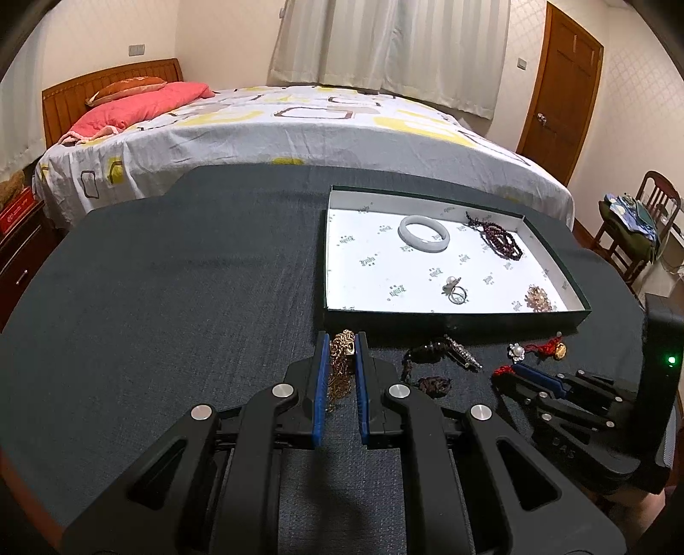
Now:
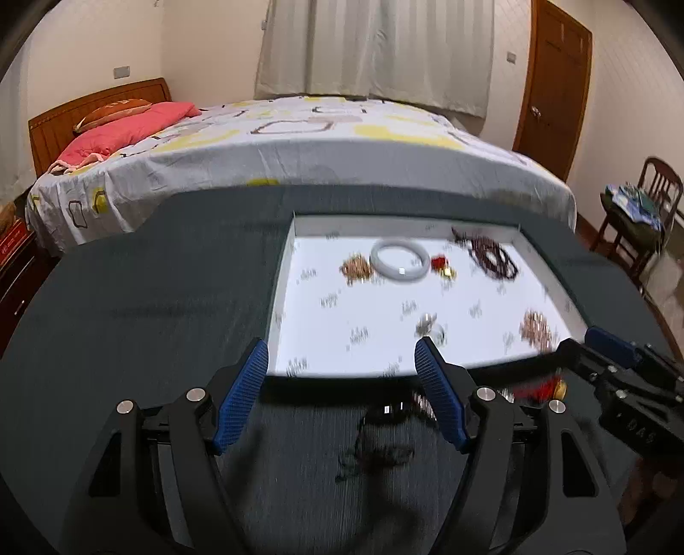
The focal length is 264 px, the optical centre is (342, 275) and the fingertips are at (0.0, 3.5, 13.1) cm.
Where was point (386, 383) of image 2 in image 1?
[431, 320]
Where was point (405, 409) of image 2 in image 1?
[441, 347]
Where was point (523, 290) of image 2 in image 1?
[527, 269]
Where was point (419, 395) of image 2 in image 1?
[451, 338]
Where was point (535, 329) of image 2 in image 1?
[538, 300]
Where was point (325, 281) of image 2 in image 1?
[362, 246]
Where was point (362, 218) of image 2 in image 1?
[391, 196]
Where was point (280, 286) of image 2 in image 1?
[327, 246]
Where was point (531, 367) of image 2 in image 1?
[537, 327]
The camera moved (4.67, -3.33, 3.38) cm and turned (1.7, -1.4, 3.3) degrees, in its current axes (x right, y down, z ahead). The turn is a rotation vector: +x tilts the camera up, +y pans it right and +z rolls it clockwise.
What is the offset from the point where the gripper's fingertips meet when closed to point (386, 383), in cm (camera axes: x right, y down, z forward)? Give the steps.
Match in image 1: (431, 320)
Lens distortion: small
Without the rotation = (431, 320) rotated by (-1.7, 1.4, -3.3) degrees = (441, 323)
Disparity in y = 323 − 383 = -60 px
Pixels from centre = 323 − 275 = 48 px
Depth = (focal length × move down − pixels from centre × move ahead) ÷ disparity = (264 × (-3.33) − 48 × 3.38) ÷ (-60) = (-879.12 − 162.24) ÷ (-60) = -1041.36 ÷ (-60) = 17.4 cm
Right of the camera ≈ 3.1 cm
Down from the camera ≈ 7.6 cm
Offset = (right, down, depth) − fingertips = (3.1, 7.6, 17.4) − (0.0, 3.5, 13.1) = (3.1, 4.1, 4.3) cm
Would closing now pinch that exact spot? no
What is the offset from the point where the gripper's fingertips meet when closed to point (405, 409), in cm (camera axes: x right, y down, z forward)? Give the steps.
Match in image 1: (441, 347)
Lens distortion: too large to triangulate
Estimated depth ≈ 16.6 cm
Right of the camera ≈ 4.5 cm
Down from the camera ≈ 9.5 cm
Offset = (right, down, depth) − fingertips = (4.5, 9.5, 16.6) − (0.0, 3.5, 13.1) = (4.5, 6.0, 3.5) cm
Would closing now pinch that exact spot? no
